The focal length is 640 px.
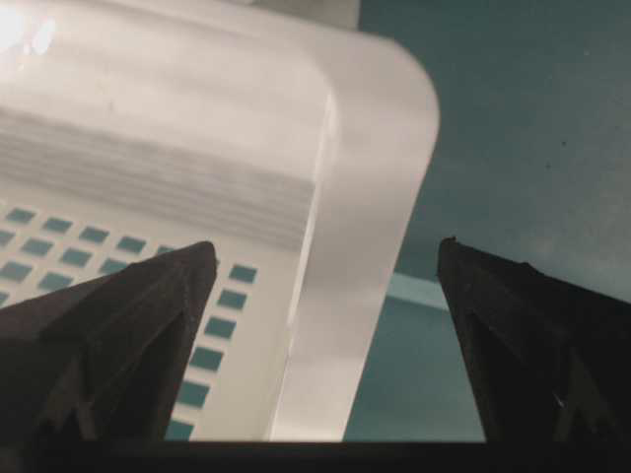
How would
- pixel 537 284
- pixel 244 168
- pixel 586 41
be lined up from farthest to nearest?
pixel 244 168 → pixel 586 41 → pixel 537 284

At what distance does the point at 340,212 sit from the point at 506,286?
0.129 ft

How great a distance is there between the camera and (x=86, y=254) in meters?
0.248

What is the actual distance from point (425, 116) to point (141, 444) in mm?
77

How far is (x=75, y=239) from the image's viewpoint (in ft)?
0.809

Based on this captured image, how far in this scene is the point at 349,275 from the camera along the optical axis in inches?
5.75

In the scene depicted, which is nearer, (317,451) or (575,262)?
(317,451)

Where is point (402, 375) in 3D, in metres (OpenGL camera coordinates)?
(0.043, -0.061, -0.302)

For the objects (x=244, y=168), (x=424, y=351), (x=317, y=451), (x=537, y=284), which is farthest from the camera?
(x=424, y=351)

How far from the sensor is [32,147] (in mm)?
257

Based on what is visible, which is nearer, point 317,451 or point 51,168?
point 317,451

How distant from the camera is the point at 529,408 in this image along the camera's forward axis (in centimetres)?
12.5

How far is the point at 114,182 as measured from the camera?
0.259 metres

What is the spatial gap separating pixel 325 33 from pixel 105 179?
0.549 feet

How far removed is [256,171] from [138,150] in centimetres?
4.8

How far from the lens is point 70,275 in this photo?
9.19 inches

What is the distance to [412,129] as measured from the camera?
122 mm

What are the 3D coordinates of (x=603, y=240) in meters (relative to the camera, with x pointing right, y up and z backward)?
(0.115, 0.002, -0.251)

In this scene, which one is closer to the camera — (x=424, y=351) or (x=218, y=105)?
(x=218, y=105)

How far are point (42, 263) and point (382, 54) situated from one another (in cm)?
16.9

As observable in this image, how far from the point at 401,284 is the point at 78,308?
190 mm

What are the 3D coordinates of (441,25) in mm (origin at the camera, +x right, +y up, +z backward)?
(44, 75, -217)

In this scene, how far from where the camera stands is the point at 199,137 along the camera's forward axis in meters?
0.246
